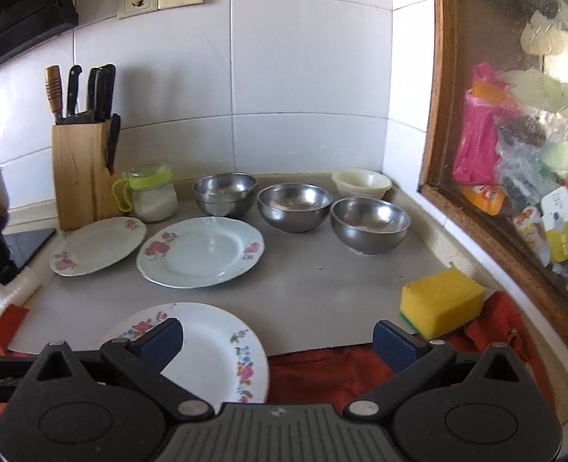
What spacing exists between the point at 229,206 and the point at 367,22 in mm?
462

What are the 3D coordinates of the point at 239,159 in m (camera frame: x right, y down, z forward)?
(-0.090, -0.145, 0.571)

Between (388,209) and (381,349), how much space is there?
1.115 ft

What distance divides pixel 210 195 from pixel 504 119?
46.2 cm

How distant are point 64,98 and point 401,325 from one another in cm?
65.0

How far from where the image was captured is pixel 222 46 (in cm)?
45.6

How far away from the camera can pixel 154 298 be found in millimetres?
317

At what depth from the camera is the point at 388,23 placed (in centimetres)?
45.8

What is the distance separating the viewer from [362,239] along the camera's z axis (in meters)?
0.368

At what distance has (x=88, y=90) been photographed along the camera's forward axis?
391 millimetres

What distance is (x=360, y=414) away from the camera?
0.052m

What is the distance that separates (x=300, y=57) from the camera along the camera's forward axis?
1.595ft

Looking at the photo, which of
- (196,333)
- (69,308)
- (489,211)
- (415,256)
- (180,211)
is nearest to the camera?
(196,333)

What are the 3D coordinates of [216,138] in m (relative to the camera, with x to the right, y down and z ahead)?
(-0.132, -0.184, 0.543)

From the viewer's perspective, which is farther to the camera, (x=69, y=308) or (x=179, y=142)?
(x=179, y=142)

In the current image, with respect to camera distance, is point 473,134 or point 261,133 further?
point 261,133

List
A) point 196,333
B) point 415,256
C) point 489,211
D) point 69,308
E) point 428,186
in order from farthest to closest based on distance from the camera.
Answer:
point 428,186 → point 415,256 → point 489,211 → point 69,308 → point 196,333

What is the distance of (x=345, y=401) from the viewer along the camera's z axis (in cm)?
20.6

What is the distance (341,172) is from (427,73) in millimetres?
271

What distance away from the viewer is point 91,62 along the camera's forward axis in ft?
1.360

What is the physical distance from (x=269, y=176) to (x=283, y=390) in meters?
0.445

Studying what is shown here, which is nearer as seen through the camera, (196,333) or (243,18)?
(196,333)

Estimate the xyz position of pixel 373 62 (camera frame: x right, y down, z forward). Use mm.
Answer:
(181, -345, 501)
